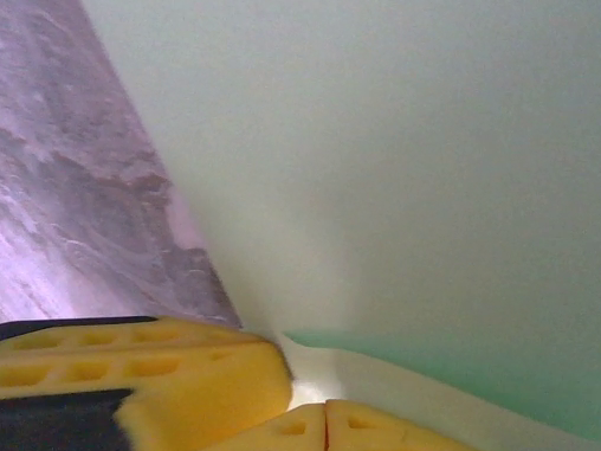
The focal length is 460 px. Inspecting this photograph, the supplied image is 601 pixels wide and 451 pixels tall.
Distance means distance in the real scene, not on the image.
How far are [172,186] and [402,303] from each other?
0.201 ft

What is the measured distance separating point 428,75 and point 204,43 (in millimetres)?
41

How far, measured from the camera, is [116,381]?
0.09m

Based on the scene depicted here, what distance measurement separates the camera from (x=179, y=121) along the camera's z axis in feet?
0.31

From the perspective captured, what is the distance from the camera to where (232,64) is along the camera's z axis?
0.08 meters

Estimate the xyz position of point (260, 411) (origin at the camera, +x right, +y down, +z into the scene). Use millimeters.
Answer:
(-9, 40, 98)

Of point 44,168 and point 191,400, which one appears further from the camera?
point 44,168

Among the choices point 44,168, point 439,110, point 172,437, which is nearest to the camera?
point 439,110

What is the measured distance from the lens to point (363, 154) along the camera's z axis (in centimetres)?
6.7

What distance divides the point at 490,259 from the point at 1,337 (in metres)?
0.11

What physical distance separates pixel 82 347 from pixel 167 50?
66mm

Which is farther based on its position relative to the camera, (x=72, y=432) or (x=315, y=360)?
(x=315, y=360)

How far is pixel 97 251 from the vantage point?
0.532ft

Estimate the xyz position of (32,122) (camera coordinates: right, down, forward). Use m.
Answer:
(-0.082, -0.032, 0.147)

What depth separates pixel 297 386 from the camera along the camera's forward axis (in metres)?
0.11

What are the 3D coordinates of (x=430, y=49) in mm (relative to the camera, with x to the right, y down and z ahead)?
(15, -20, 53)

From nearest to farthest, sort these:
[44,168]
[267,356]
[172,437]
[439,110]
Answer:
[439,110] < [172,437] < [267,356] < [44,168]

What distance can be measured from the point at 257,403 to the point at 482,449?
0.05 m

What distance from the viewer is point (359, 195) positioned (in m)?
0.07

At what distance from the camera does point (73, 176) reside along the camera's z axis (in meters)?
0.14

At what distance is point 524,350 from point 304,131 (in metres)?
0.04

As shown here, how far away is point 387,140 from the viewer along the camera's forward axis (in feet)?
0.21

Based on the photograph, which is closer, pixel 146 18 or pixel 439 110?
pixel 439 110
